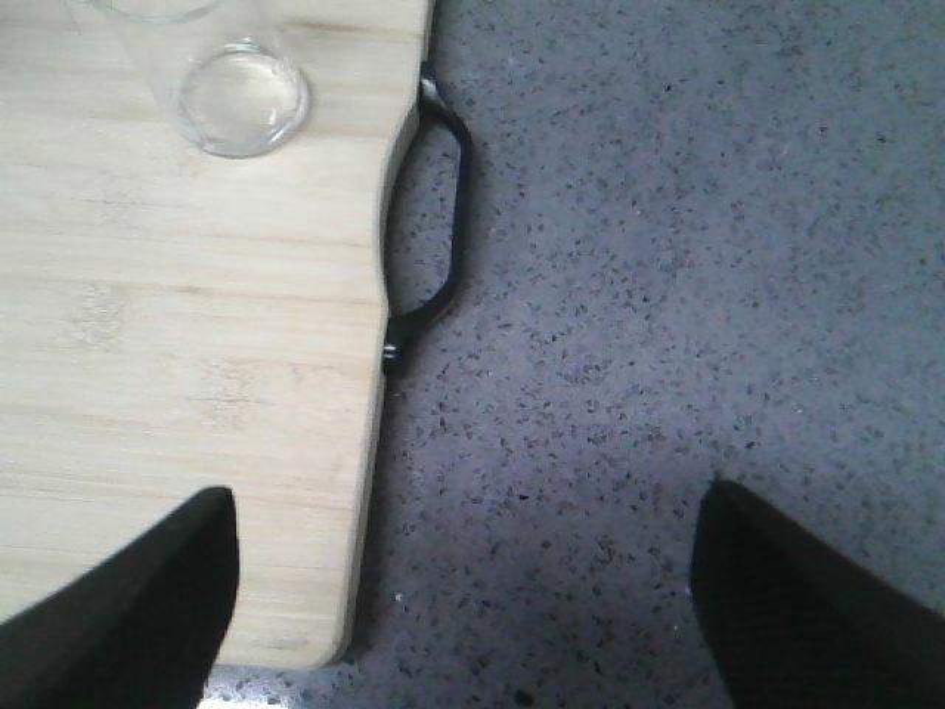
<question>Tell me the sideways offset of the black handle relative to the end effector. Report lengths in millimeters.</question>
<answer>Something like 21 mm to the left.</answer>
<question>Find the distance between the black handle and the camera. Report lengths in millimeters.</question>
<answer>Roughly 217 mm from the viewpoint.</answer>
